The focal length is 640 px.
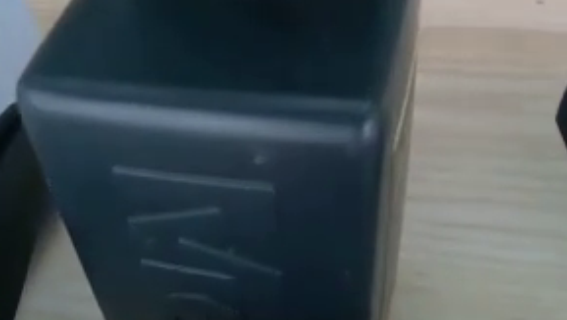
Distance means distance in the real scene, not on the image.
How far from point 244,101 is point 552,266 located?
4.97 inches

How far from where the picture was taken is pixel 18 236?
98mm

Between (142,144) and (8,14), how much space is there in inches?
4.20

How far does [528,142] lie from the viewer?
18.4 centimetres

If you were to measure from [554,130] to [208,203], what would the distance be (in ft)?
0.511

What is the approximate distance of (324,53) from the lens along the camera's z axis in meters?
0.054

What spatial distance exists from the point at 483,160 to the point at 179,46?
140 mm

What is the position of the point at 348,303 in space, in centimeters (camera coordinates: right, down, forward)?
(0.7, 1.5, 6.6)

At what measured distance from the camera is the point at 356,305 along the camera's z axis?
2.64 inches

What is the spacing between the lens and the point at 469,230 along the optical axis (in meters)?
0.162

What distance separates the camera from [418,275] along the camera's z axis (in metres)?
0.154

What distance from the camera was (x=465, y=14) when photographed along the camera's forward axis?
9.12 inches

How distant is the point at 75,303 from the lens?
0.499 ft

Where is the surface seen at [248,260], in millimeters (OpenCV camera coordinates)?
(-3, 10, 63)

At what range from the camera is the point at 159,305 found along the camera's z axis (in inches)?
2.88

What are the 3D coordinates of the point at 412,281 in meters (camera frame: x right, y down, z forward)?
(0.030, 0.028, 0.152)

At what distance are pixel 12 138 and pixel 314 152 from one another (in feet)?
0.215
